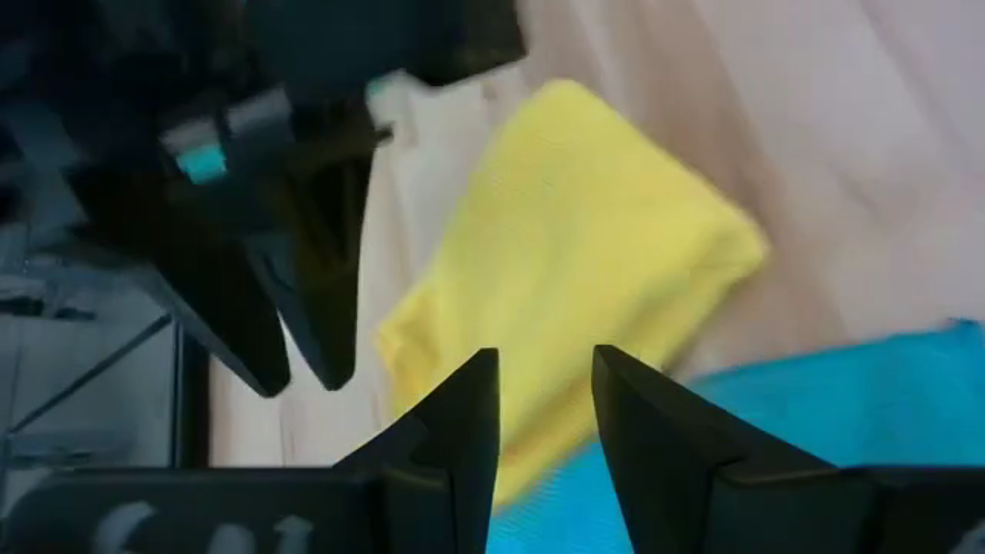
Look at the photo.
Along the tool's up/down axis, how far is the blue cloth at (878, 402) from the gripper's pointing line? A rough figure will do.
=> down: 26 mm
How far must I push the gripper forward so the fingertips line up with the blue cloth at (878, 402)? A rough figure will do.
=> 27 mm
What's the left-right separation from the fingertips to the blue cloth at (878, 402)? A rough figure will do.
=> right: 101 mm
